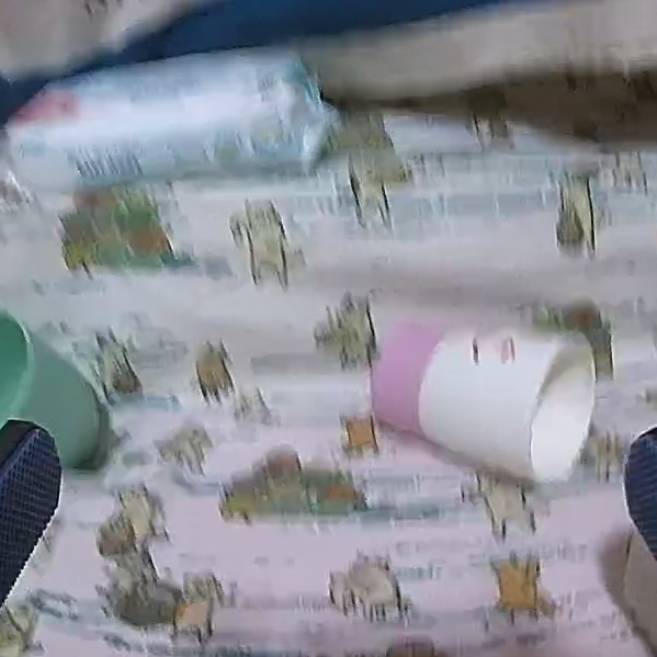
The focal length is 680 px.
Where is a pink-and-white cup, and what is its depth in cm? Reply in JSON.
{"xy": [508, 398], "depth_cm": 31.2}
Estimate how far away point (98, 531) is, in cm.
30.0
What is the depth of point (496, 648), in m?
0.223
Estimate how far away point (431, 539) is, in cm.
29.8
